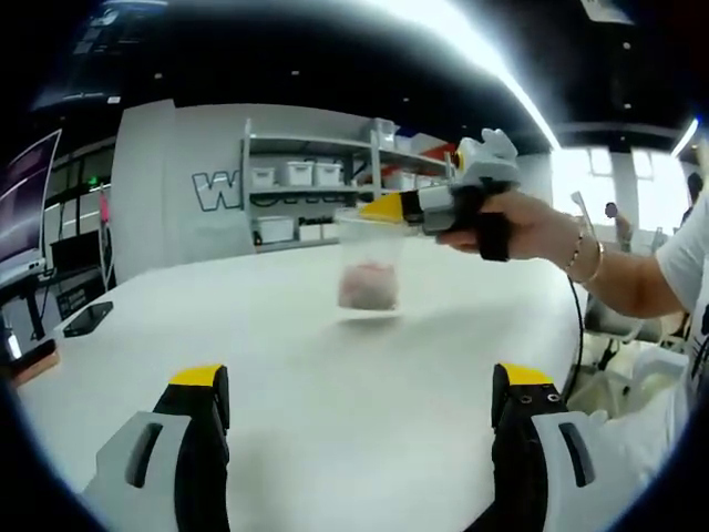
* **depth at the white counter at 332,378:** 0.180 m
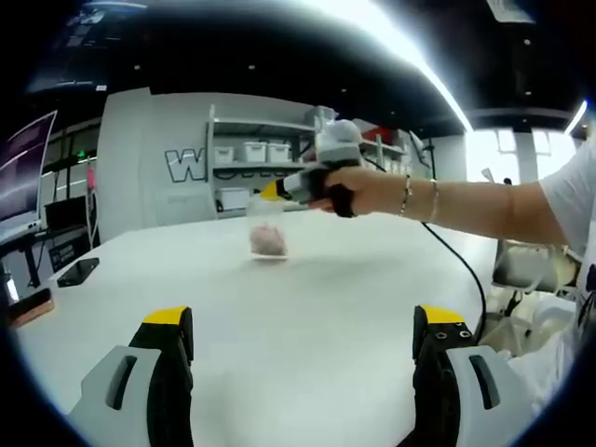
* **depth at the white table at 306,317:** 0.200 m
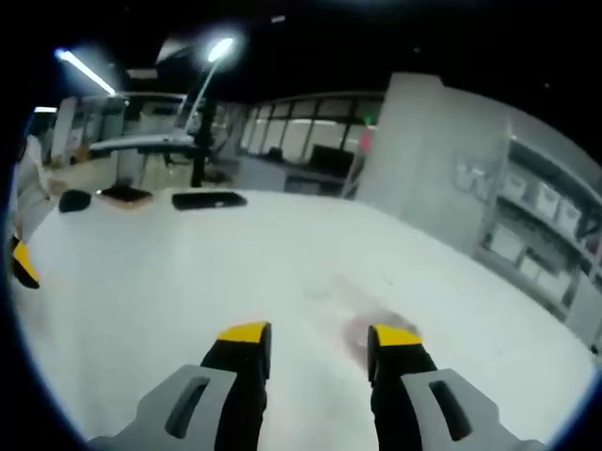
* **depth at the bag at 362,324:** 0.200 m
